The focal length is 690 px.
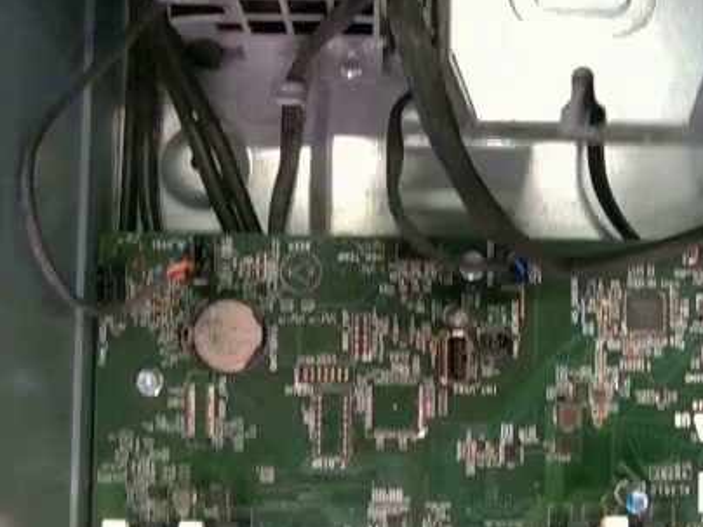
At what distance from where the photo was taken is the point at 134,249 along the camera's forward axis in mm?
207

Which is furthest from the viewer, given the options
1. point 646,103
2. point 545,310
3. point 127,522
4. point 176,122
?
point 176,122

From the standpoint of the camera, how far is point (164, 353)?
20.3 centimetres

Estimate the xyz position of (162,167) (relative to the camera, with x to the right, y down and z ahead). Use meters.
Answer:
(-0.060, -0.030, 0.226)

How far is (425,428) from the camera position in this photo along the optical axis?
7.85 inches

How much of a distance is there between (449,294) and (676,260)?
6.9 centimetres

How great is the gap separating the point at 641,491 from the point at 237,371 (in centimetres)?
12.3

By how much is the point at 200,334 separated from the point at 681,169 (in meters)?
0.158

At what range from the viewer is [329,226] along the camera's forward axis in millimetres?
221

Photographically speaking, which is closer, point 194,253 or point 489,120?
point 489,120

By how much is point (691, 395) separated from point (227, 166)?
157 millimetres

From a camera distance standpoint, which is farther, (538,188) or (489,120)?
(538,188)

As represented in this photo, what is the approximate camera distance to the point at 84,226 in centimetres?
20.1

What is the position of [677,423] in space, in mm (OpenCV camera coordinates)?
(96, 47, 198)

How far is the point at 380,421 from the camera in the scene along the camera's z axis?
0.656 ft

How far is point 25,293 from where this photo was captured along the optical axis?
170mm

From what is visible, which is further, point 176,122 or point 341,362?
point 176,122

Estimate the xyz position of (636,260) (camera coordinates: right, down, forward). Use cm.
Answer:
(8.1, -0.1, 19.4)

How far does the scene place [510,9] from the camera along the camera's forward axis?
127 mm

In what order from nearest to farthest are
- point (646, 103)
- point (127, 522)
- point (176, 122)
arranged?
1. point (646, 103)
2. point (127, 522)
3. point (176, 122)

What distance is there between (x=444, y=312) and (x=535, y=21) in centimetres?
9.6

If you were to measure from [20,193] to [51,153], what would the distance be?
0.020m

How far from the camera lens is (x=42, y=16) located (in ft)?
0.590
